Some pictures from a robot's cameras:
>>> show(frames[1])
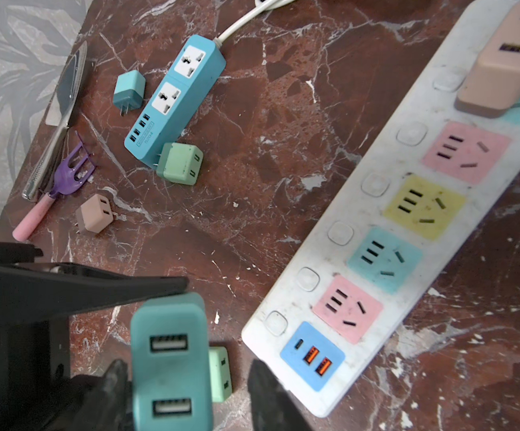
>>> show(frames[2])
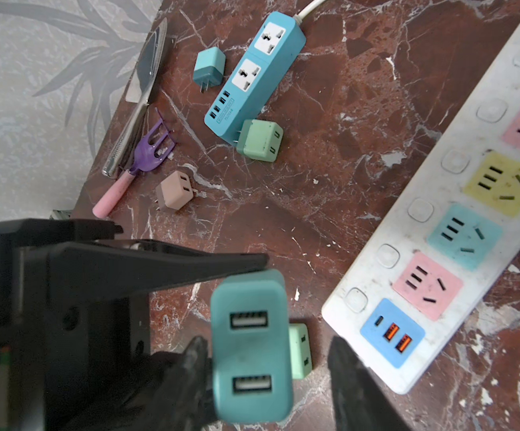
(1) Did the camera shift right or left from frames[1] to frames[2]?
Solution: Left
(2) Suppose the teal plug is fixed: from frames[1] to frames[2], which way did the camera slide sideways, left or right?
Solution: Left
